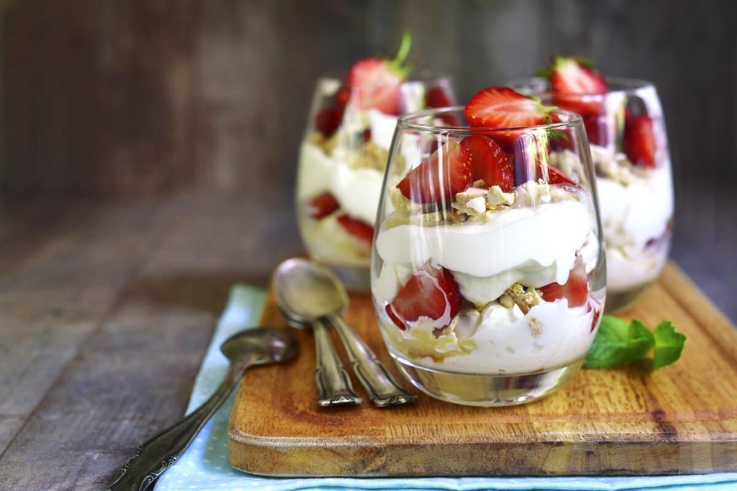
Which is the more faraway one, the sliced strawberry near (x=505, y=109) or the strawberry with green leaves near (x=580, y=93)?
strawberry with green leaves

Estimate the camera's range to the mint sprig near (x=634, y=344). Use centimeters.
46.5

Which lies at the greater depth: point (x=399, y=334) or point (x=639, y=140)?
point (x=639, y=140)

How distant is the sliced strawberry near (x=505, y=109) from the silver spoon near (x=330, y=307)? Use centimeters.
13.8

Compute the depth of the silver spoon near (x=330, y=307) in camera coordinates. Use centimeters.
52.7

